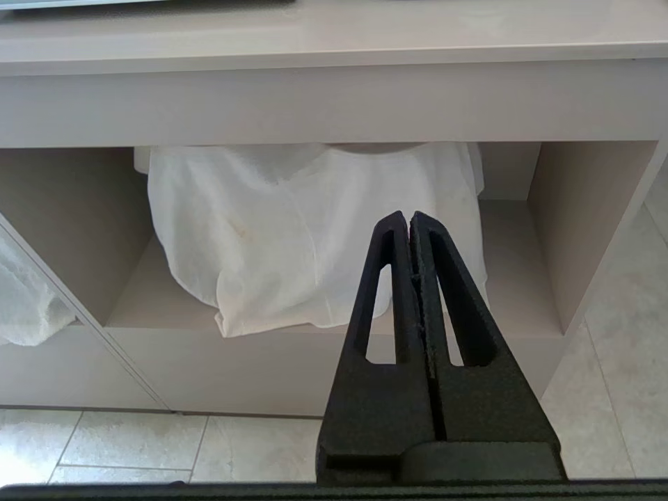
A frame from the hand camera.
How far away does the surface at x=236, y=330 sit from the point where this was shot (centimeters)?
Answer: Approximately 78.4 centimeters.
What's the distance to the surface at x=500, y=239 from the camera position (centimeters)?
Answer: 86.1 centimeters, roughly.
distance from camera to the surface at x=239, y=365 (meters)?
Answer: 0.902 meters.
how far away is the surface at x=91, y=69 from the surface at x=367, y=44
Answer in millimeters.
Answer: Best guess: 261 millimeters.
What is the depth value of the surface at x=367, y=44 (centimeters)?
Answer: 40.6 centimeters or so.
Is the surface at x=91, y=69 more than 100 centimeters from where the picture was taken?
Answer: no
